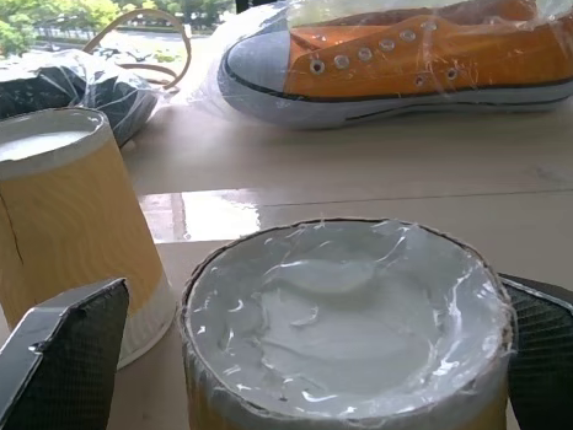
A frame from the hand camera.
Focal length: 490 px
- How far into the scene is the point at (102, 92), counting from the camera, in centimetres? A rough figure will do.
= 31
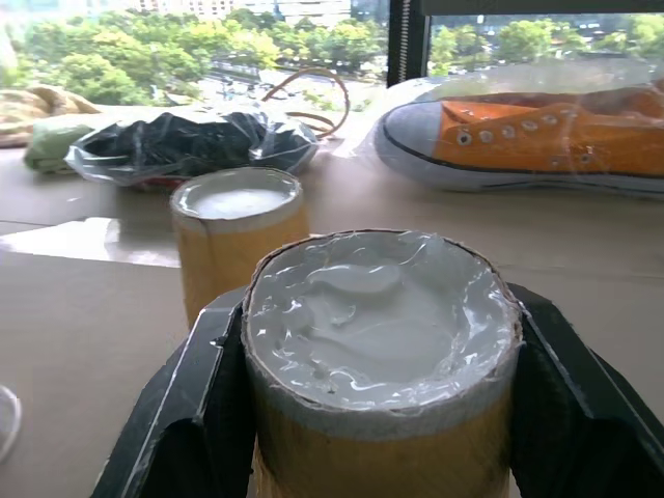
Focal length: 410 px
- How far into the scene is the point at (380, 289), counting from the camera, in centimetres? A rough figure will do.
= 8
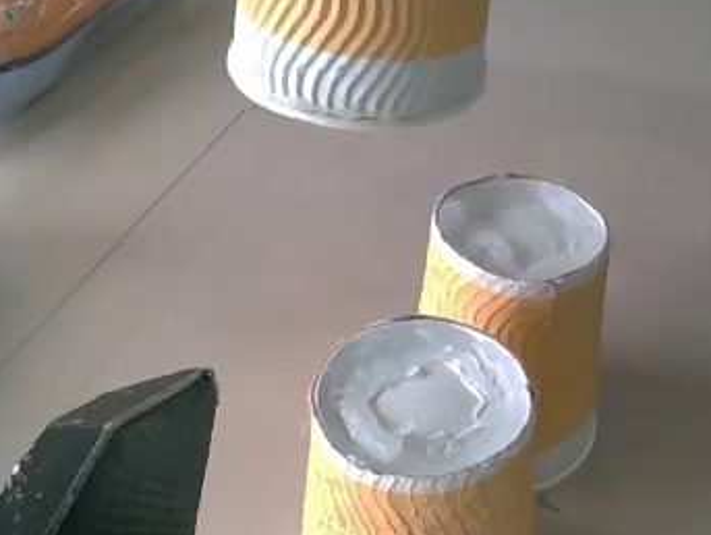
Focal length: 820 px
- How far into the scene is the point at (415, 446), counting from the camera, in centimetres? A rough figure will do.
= 18
